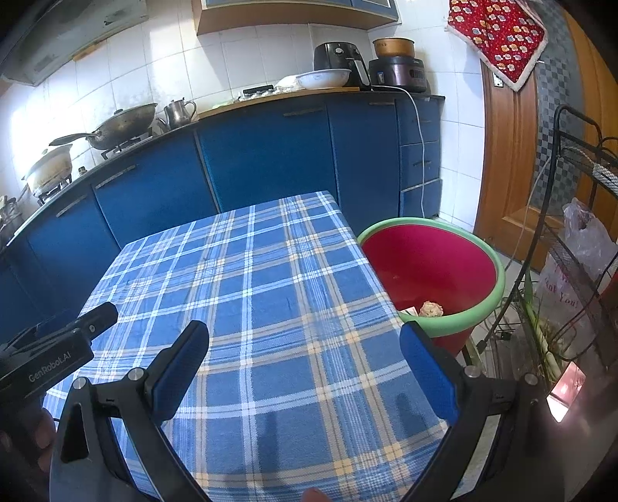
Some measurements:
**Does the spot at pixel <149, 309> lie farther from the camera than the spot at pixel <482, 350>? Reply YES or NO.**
NO

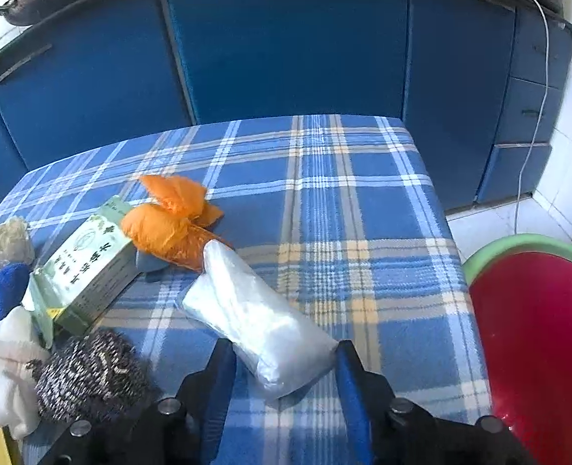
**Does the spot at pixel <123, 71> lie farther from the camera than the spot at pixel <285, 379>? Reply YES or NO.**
YES

